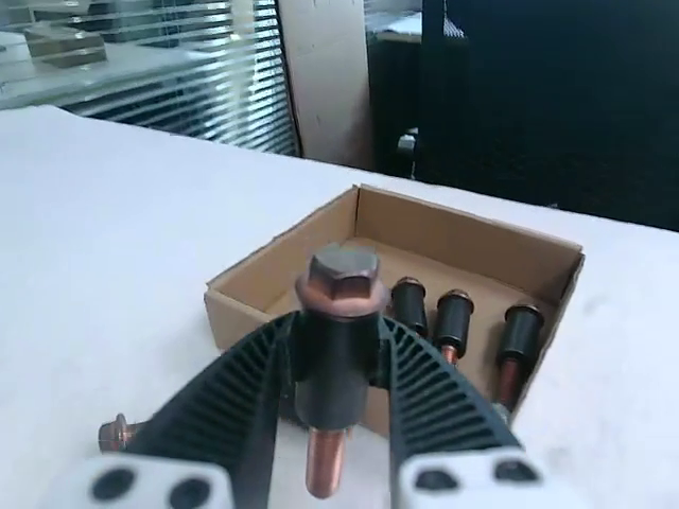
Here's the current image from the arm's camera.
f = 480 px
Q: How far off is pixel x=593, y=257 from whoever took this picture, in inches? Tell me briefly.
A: 14.6 inches, roughly.
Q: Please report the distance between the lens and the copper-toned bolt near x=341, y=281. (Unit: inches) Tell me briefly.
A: Around 4.3 inches.
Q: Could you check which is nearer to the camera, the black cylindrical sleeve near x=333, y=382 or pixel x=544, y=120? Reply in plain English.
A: The black cylindrical sleeve near x=333, y=382, by the look of it.
